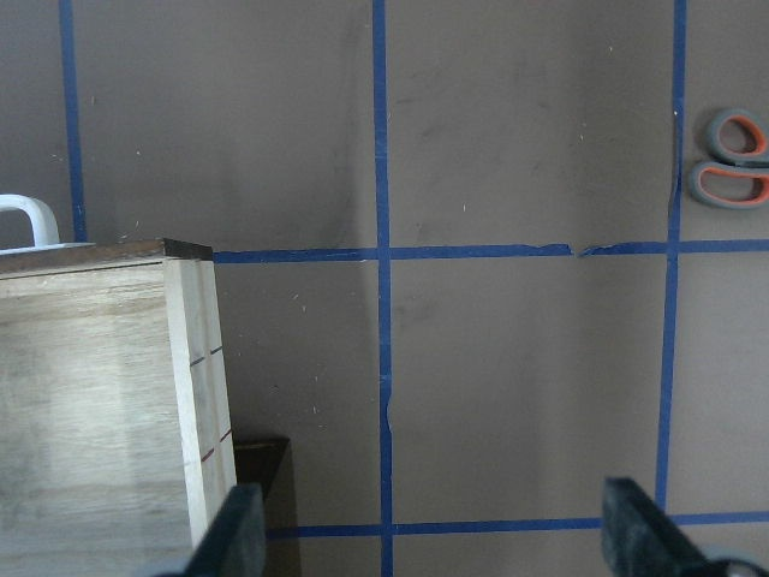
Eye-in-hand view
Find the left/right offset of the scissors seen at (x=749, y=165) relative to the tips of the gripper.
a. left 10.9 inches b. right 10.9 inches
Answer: b
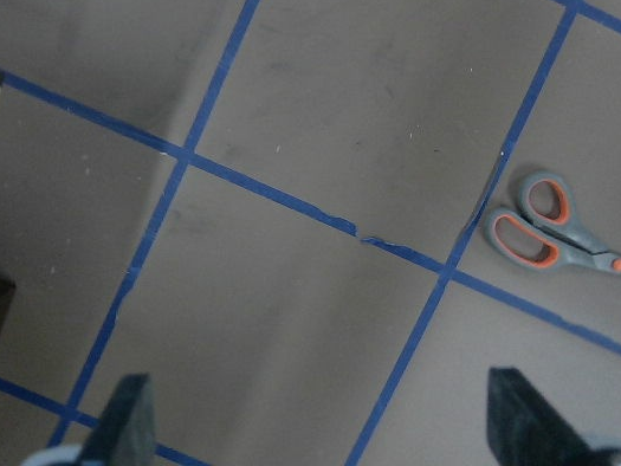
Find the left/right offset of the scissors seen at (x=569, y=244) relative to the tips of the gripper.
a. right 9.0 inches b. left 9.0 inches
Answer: a
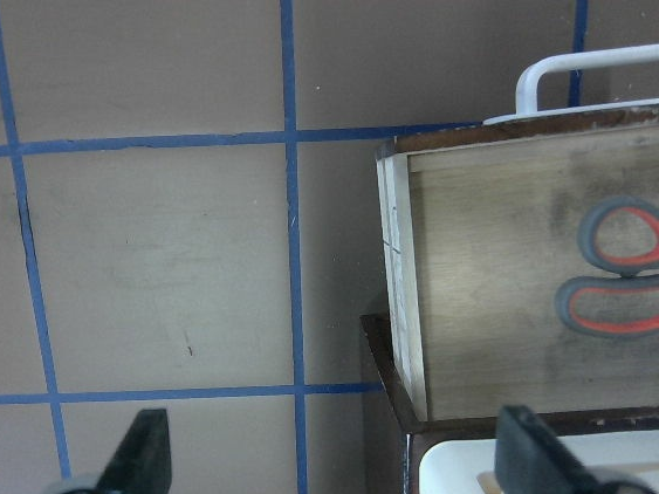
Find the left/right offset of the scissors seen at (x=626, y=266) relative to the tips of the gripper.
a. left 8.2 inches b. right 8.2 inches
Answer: b
